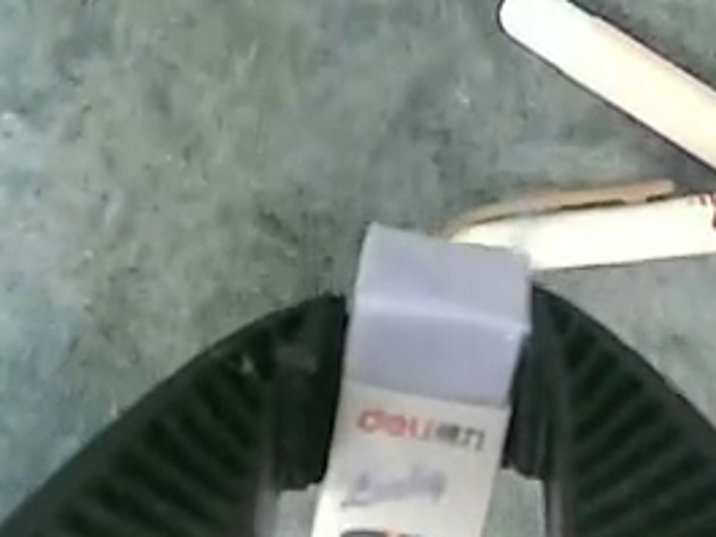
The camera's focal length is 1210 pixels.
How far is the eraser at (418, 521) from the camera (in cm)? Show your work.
Physical size ≈ 1.7 cm
Edges: (316, 502), (481, 533)
Size in pixels = √((481 − 316)² + (533 − 502)²) = 168 px
Depth = focal length × physical size ÷ size in pixels = 1210 × 1.7 ÷ 168 = 12.2 cm
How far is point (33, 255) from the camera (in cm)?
24.8
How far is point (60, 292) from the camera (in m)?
0.25
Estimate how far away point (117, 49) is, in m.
0.24
